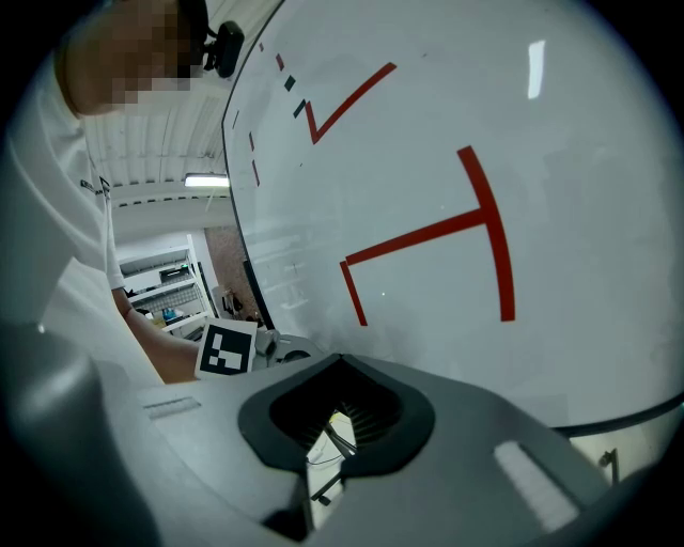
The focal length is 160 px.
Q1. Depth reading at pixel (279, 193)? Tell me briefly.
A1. Pixel (279, 193) appears at a camera distance of 0.232 m.

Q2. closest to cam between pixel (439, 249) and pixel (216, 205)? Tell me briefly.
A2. Of pixel (439, 249) and pixel (216, 205), the one in front from the camera's view is pixel (439, 249).

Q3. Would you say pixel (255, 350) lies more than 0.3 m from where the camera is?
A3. no

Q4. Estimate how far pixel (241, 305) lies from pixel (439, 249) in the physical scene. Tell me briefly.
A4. A string stretched from pixel (439, 249) to pixel (241, 305) would measure 5.910 m.

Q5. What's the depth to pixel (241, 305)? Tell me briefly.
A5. Pixel (241, 305) is at a depth of 4.782 m.

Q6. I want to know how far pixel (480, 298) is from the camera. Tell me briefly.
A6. The distance between the lens and pixel (480, 298) is 0.096 m.

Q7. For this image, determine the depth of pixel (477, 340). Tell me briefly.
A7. The distance between the lens and pixel (477, 340) is 0.102 m.

